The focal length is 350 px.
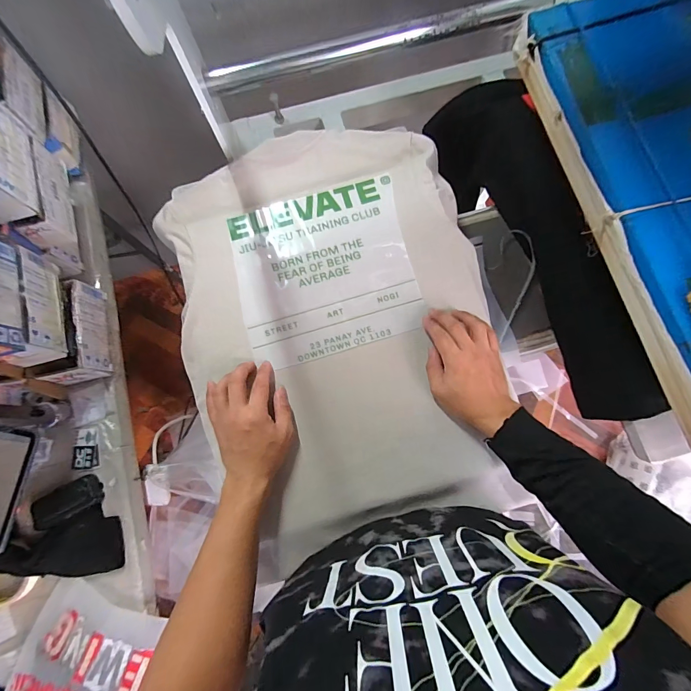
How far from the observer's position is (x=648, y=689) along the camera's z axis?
0.162 meters

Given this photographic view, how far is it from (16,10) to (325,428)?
801 mm

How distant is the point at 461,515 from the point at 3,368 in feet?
2.154

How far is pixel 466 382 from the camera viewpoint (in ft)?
1.408

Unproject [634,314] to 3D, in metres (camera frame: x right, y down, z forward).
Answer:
(0.346, -0.038, 0.418)

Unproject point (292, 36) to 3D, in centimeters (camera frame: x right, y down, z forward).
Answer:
(-10.7, -62.9, 71.2)

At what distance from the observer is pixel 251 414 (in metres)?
0.422

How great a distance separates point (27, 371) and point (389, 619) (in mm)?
622

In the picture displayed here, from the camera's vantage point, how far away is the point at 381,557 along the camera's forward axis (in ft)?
1.066

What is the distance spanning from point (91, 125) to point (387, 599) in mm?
934

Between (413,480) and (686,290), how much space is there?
1.221 ft

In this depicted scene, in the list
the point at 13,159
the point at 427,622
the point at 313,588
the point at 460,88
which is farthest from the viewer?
the point at 460,88

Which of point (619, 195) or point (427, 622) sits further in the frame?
point (619, 195)

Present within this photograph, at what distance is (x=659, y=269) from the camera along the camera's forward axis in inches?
14.94

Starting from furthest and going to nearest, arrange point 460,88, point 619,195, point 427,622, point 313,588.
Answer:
point 460,88 > point 619,195 > point 313,588 > point 427,622

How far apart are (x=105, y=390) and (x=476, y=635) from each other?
646 millimetres

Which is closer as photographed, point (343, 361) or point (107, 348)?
point (343, 361)

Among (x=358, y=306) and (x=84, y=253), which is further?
(x=84, y=253)

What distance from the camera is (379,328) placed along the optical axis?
0.494 m

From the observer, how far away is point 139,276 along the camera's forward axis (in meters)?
1.406

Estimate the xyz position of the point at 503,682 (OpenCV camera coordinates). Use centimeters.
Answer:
(8.2, 17.4, 18.1)

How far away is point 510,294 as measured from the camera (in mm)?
590

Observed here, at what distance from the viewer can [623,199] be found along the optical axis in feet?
1.311
